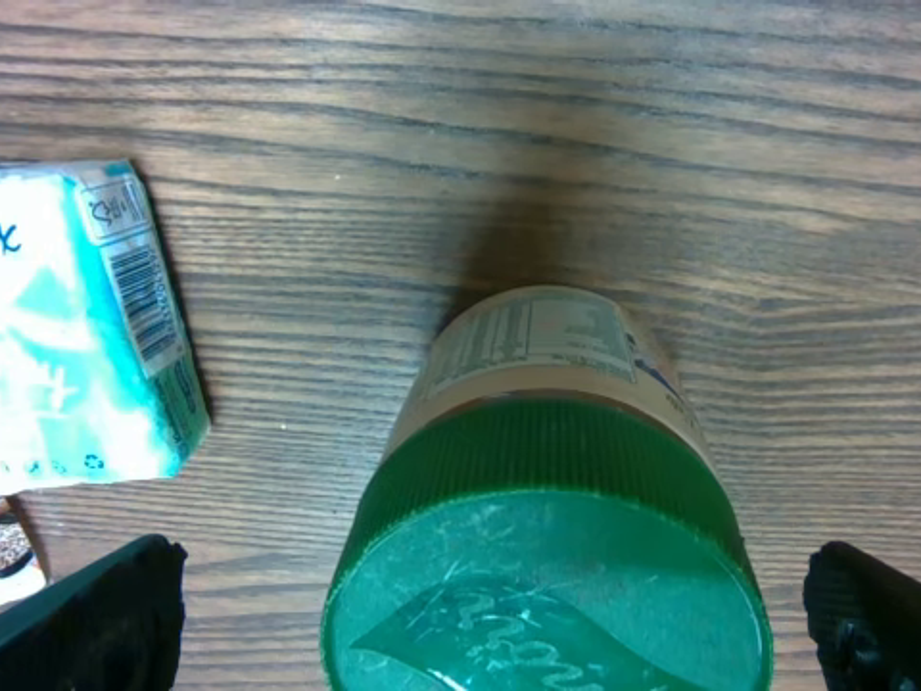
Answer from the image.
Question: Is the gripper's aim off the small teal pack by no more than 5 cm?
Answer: no

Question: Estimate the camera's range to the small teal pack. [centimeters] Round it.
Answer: 14 cm

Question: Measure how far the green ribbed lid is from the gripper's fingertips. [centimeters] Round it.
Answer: 2 cm

